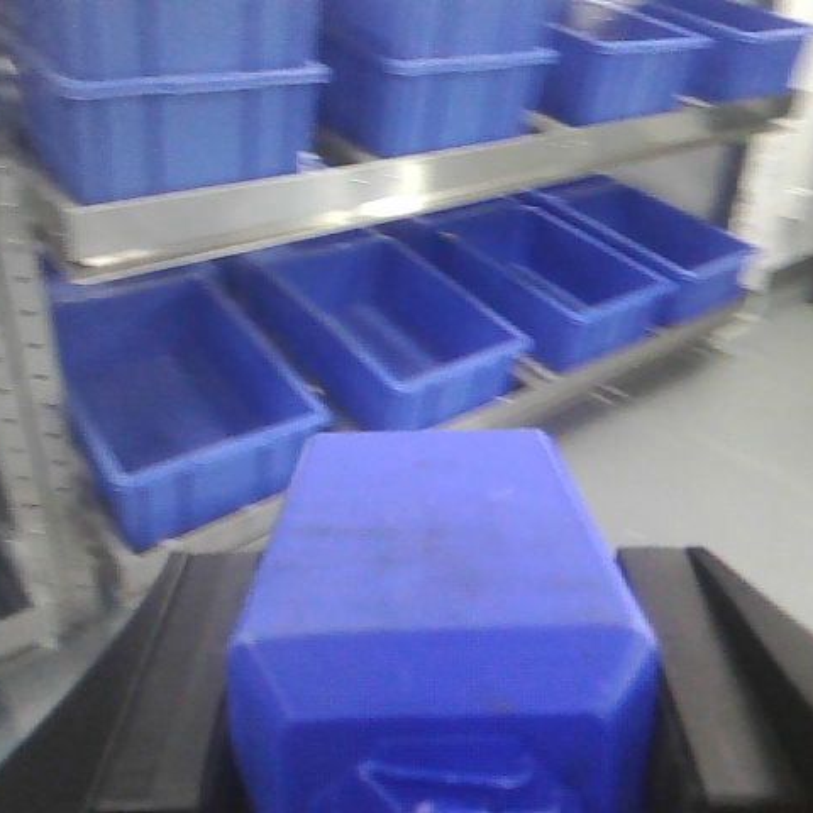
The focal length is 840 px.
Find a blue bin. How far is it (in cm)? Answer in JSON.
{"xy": [444, 647], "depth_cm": 8.0}
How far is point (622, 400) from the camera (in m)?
2.342
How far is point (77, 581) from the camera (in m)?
1.319
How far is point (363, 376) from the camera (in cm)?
146.0
